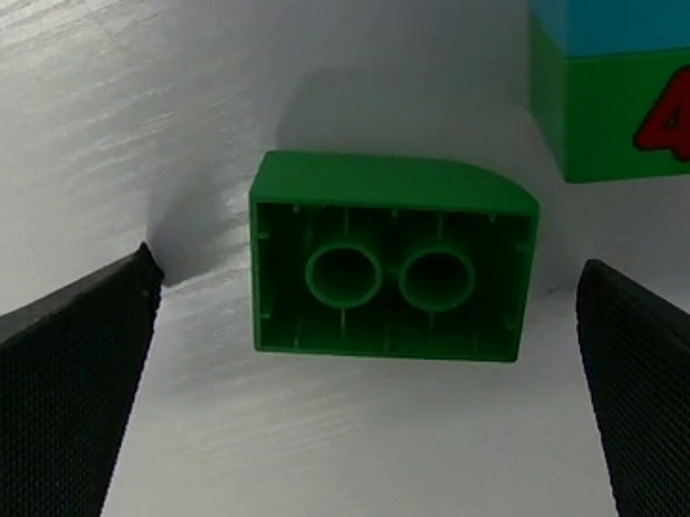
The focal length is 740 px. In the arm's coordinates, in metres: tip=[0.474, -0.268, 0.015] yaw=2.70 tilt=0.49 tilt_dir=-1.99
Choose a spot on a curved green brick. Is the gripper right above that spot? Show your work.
Curved green brick: pixel (391, 254)
Where the gripper would land: (362, 270)
Gap right in the picture ~ 0.006 m
Gap up in the picture ~ 0.013 m
Picture right, in the arm's axes = (cos(yaw), sin(yaw)) = (cos(2.70), sin(2.70)) = (-0.904, 0.427)
Picture up, in the arm's axes = (-sin(yaw), cos(yaw)) = (-0.427, -0.904)
Move = gap right * picture right + gap up * picture up = 0.006 * (-0.904, 0.427) + 0.013 * (-0.427, -0.904) = (-0.011, -0.009) m
New position = tip + move = (0.474, -0.268) + (-0.011, -0.009) = (0.463, -0.277) m
Distance to move = sqrt((-0.011)**2 + (-0.009)**2) = 0.014 m
Lined up (within 0.02 m)? 0.014 < 0.02, so yes
